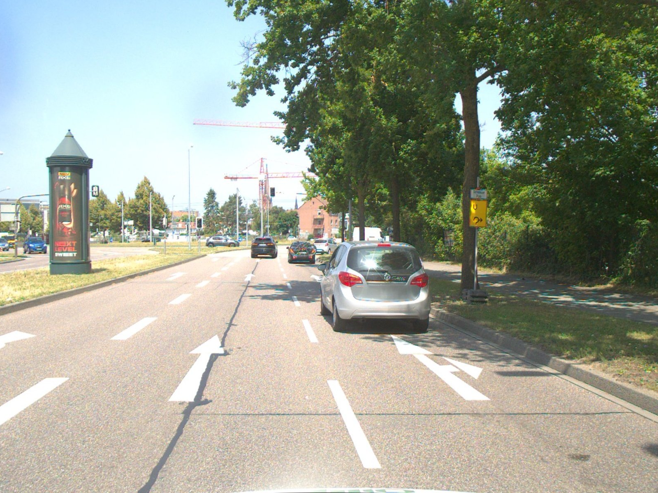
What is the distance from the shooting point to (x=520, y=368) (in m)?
8.59

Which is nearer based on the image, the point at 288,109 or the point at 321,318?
the point at 321,318

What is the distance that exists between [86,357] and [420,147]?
17.1 meters

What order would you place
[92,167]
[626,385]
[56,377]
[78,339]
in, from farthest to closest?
[92,167] > [78,339] > [56,377] > [626,385]

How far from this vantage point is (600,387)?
7375mm

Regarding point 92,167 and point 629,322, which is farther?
point 92,167

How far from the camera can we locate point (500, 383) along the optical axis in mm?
7550

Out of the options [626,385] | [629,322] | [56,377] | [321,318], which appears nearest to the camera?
[626,385]

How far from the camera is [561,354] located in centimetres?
877

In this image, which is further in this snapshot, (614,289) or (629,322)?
(614,289)

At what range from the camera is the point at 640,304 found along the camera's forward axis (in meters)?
15.2

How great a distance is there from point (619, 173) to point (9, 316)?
701 inches

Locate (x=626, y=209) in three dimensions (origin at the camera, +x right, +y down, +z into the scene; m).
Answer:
(8.90, -1.06, 19.86)

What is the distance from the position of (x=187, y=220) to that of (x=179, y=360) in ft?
184

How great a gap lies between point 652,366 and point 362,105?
48.6 ft

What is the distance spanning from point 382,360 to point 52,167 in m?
20.5

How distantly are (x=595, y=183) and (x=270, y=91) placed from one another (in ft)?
34.1

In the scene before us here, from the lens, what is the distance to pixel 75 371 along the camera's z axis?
7787 mm

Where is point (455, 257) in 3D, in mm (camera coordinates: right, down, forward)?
(6986, 577, 36740)

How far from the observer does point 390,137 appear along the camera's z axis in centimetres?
2418

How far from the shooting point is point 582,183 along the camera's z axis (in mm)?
20445

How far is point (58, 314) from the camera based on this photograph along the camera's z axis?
44.9 ft

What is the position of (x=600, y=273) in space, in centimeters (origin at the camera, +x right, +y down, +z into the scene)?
(847, 79, 2076)
